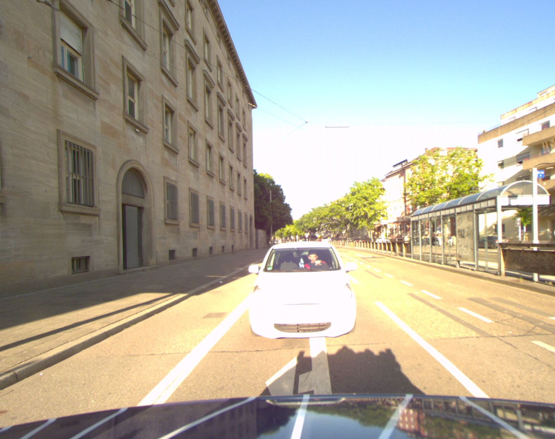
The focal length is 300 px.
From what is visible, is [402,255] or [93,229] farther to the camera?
[402,255]

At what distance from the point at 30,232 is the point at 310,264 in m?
7.82

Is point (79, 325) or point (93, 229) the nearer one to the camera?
point (79, 325)

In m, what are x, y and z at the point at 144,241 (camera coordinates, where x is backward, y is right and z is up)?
(-14.89, -6.13, -1.09)

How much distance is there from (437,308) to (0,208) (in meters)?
10.5

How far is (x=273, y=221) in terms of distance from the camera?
177ft

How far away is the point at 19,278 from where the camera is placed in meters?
8.44

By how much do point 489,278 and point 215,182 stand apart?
67.2ft

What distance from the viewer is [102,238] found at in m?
11.7

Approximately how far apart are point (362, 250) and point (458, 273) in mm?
21270

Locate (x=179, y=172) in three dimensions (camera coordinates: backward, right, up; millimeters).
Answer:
(-18497, -5518, 2635)

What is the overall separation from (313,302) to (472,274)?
30.3 ft

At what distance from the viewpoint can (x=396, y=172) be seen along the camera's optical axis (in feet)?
212

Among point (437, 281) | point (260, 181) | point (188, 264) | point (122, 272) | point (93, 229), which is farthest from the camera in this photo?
point (260, 181)

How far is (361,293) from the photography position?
8.61 m

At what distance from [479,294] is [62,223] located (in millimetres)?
12318

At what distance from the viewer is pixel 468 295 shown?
741 centimetres

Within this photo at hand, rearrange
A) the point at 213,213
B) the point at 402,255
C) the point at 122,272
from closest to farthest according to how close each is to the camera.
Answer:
the point at 122,272 → the point at 402,255 → the point at 213,213

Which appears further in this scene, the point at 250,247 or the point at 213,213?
the point at 250,247

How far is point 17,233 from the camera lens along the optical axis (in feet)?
27.9

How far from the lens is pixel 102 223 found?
11692mm

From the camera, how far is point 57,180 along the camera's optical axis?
9.82 meters

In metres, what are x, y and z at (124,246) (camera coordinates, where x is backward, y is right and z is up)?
(-13.40, -6.29, -1.17)
